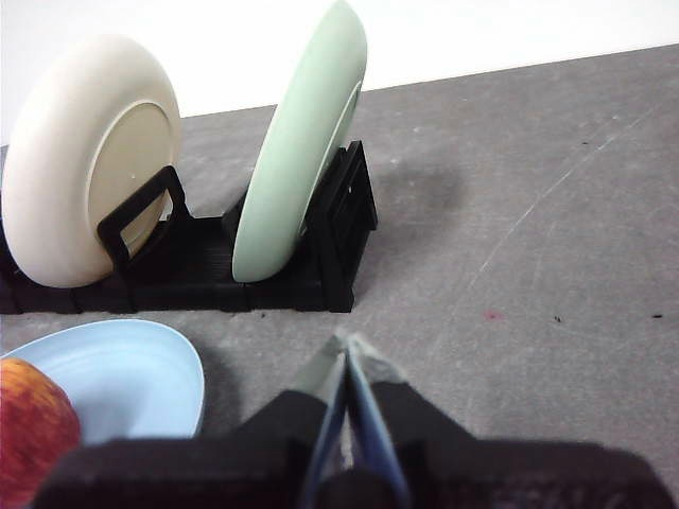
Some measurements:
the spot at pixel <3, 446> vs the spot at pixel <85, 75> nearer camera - The spot at pixel <3, 446>
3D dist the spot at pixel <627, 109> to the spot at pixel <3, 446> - 0.582 m
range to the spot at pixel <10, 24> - 0.789 m
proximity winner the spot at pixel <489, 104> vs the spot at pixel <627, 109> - The spot at pixel <627, 109>
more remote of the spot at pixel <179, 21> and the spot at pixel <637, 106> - The spot at pixel <179, 21>
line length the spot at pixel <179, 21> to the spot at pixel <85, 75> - 0.522 m
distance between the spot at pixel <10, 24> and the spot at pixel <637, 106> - 0.939 m
